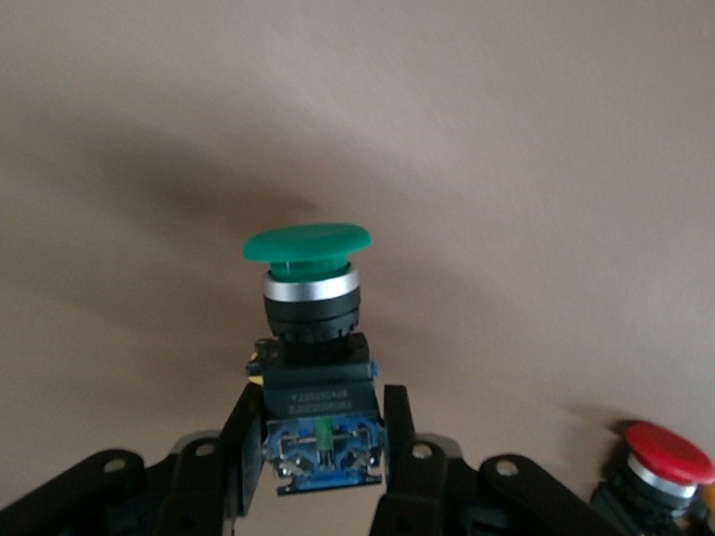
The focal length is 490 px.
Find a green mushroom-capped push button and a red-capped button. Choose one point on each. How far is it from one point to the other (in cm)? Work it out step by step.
Green mushroom-capped push button: at (303, 254), depth ≈ 14.1 cm
Red-capped button: at (678, 461), depth ≈ 22.3 cm
Offset across the image ≈ 19.3 cm
Depth offset = 22.3 - 14.1 = 8.2 cm
Straight-line distance = √(offset across the image² + depth offset²) = √(19.3² + 8.2²) = 21.0 cm
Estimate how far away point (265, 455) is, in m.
0.140
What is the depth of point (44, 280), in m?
0.196
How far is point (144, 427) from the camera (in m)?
0.215
